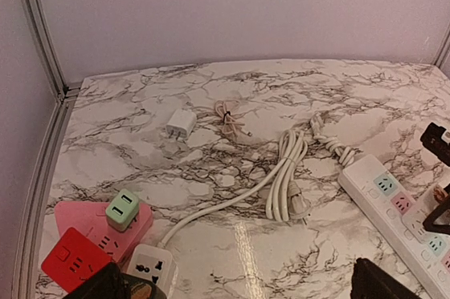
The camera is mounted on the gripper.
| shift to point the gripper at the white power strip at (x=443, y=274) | 29.2 centimeters to the right / 20.0 centimeters down. |
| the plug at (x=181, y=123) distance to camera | 45.1 centimeters. |
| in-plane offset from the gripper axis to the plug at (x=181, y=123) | 9.4 centimeters to the left / 7.7 centimeters down. |
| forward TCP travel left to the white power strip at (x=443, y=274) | 10.6 centimeters. |
